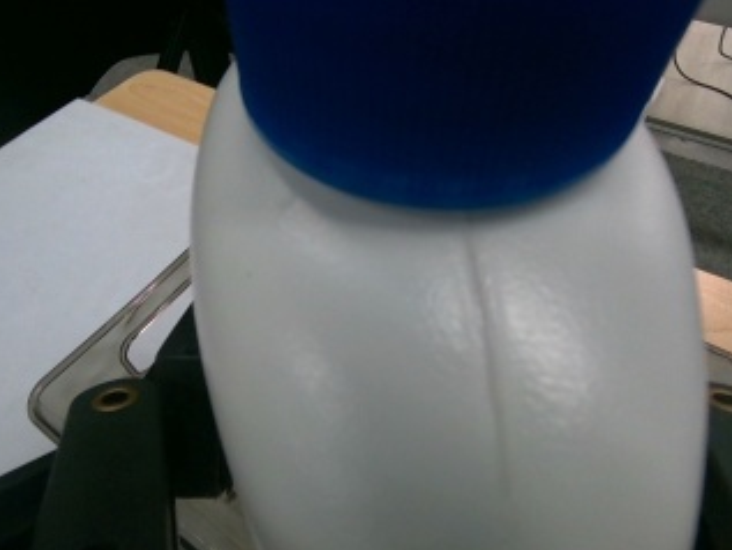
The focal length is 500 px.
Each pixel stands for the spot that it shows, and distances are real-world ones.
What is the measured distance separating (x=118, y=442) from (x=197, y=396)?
1.7 centimetres

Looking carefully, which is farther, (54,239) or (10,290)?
(54,239)

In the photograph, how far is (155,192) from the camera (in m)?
0.339

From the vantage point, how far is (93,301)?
28.4 cm

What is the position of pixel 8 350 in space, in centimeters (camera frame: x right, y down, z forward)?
(-19.6, 4.1, 26.4)

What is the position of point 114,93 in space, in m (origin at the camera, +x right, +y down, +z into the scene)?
(-0.227, -0.164, 0.440)

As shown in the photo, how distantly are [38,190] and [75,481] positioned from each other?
1.150 feet

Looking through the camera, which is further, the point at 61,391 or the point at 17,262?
the point at 17,262

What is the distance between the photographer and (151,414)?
0.071 m

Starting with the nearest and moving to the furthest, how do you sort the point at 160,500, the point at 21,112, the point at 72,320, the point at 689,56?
the point at 160,500 < the point at 72,320 < the point at 21,112 < the point at 689,56

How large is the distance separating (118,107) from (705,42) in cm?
189.5

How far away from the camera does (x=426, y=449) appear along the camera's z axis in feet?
0.193

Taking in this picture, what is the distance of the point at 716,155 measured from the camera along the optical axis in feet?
4.375

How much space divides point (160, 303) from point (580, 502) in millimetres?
185

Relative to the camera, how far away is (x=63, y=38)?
3.884 ft

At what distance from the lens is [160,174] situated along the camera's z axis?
350 millimetres

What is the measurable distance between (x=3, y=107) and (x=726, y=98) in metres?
1.926

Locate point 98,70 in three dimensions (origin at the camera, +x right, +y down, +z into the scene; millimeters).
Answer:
(-717, -547, 1300)

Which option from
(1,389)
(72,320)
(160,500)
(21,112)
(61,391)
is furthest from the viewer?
(21,112)

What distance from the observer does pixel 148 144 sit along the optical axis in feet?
1.216

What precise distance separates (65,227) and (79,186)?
0.040 meters

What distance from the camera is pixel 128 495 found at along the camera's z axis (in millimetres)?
58

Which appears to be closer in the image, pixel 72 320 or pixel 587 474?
pixel 587 474
